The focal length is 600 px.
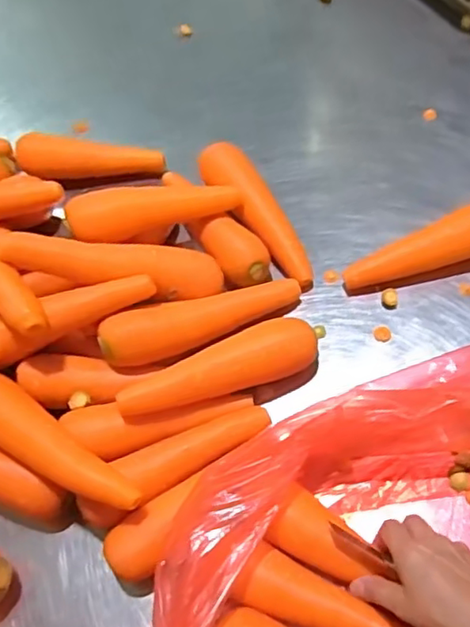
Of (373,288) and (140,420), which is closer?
(140,420)

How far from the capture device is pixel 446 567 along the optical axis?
0.391 m

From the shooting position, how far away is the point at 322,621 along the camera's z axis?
1.431 ft

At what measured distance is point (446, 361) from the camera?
519mm

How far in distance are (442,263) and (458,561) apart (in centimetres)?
33.5

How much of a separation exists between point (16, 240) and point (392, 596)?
44.8 cm

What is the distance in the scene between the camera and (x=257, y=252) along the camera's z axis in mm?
646

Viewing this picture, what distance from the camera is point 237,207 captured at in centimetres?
68.1

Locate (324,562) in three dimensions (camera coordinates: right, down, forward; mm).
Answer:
(75, 210, 467)

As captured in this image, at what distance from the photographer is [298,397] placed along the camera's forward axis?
1.911 feet

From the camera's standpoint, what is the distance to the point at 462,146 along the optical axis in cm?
72.7

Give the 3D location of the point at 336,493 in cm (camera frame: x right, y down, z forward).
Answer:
(9.5, 16.9, 52.5)

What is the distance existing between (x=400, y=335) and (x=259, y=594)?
29.9 centimetres

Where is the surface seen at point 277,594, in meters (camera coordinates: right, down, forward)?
(0.034, 0.227, 0.446)

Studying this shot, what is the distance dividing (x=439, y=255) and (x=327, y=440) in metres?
0.264

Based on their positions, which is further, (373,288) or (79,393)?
(373,288)

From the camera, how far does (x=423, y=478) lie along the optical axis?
0.521 metres

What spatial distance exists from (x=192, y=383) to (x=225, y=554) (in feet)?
0.547

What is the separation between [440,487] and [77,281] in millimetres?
391

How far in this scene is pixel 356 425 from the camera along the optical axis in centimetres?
47.3
